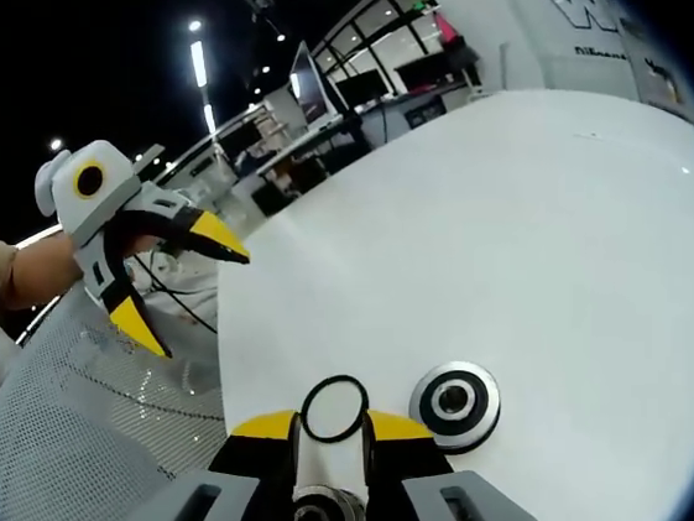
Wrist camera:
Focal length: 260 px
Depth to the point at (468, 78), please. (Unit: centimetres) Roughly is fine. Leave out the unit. 164
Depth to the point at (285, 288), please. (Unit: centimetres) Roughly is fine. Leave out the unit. 28
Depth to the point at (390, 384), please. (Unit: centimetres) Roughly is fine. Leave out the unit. 14
